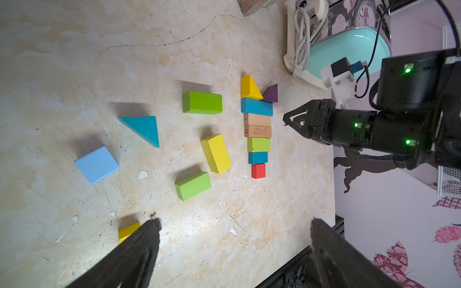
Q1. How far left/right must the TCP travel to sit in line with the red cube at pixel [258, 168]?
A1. Looks like 59 mm right.

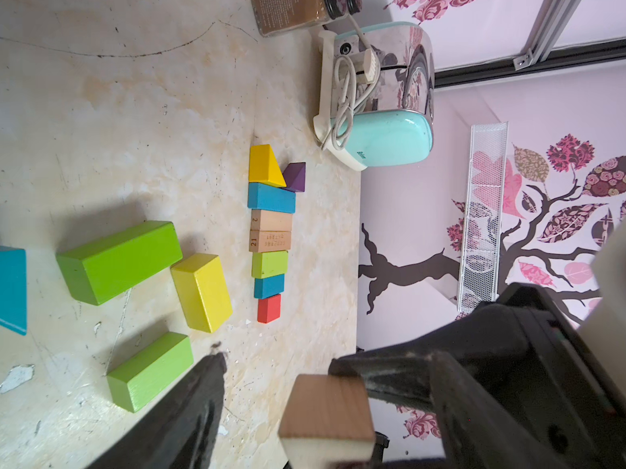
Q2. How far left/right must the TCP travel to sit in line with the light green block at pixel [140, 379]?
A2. Looks like 127 mm left.

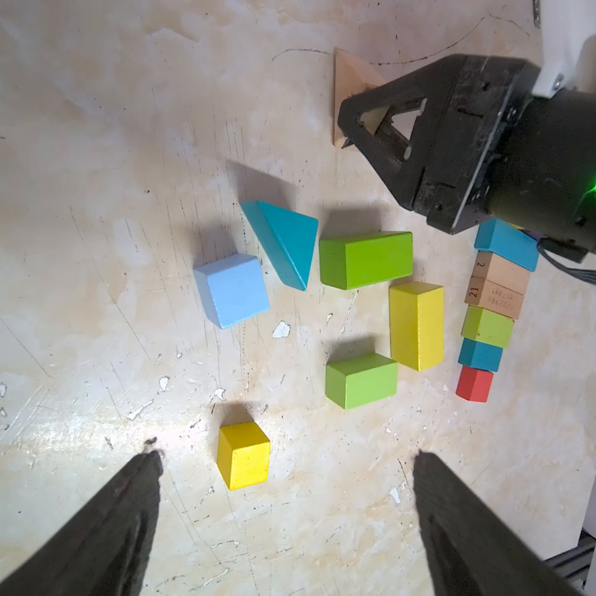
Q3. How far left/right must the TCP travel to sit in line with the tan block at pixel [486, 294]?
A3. Looks like 196 mm right.

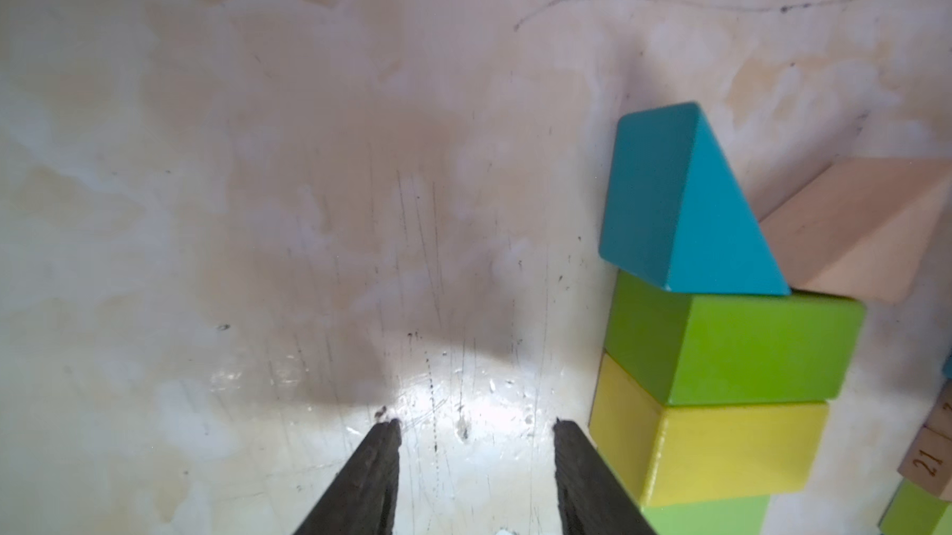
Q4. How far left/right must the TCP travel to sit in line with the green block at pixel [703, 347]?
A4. Looks like 60 mm right.

